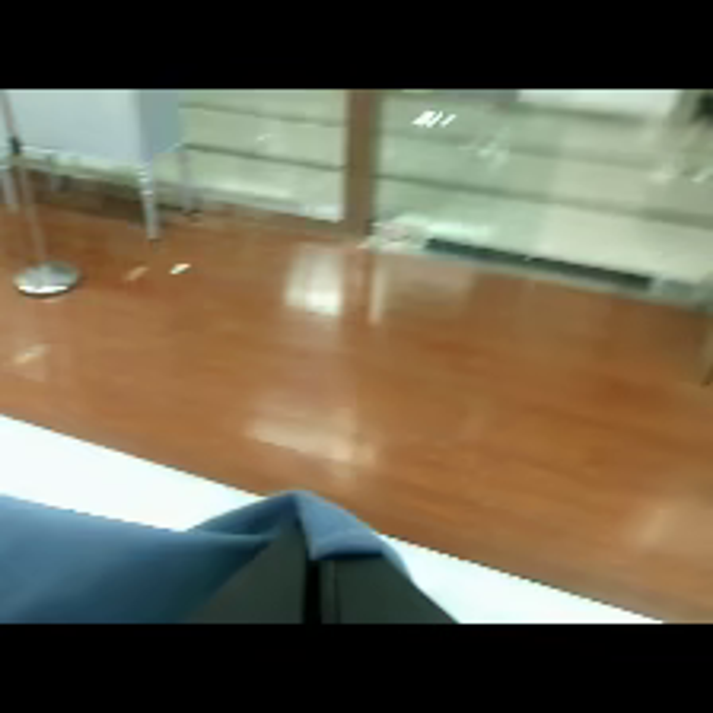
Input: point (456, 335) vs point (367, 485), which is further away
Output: I'd go with point (456, 335).
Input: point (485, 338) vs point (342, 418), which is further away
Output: I'd go with point (485, 338).
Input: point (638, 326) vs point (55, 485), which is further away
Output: I'd go with point (638, 326).
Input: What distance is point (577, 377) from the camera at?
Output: Roughly 8.6 feet from the viewpoint.
